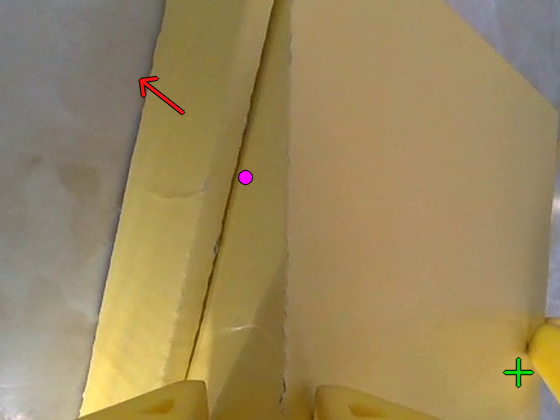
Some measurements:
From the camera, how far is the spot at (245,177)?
9.5 centimetres
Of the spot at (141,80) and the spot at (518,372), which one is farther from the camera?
the spot at (518,372)
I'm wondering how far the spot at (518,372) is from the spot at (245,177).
16.2 centimetres
